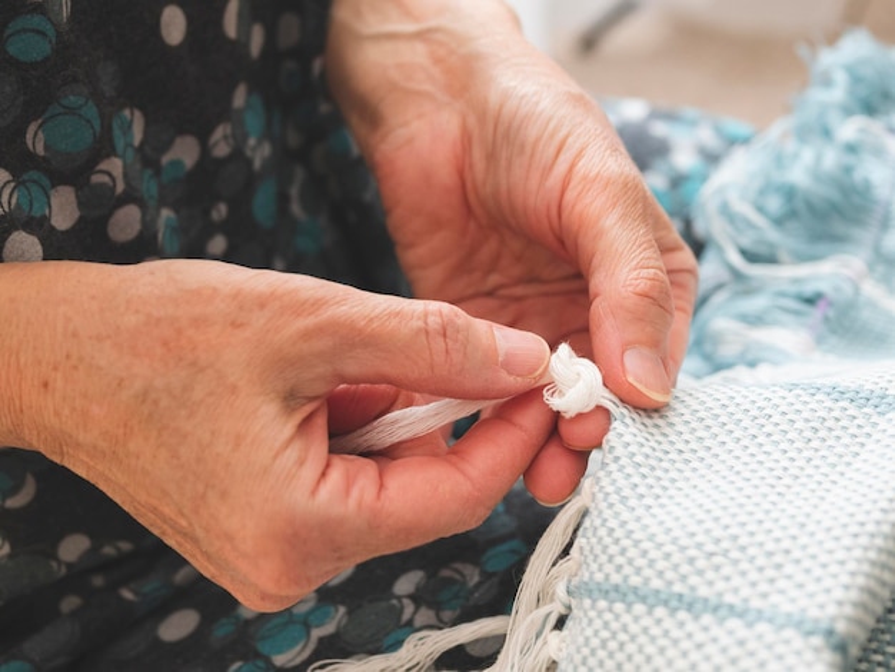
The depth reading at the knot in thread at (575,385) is 398 millimeters.
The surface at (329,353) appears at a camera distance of 372 millimeters.
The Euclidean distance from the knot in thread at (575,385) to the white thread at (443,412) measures 40 millimeters.
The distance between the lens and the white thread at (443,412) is 405 millimeters.
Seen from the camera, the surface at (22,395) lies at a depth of 386 millimeters.
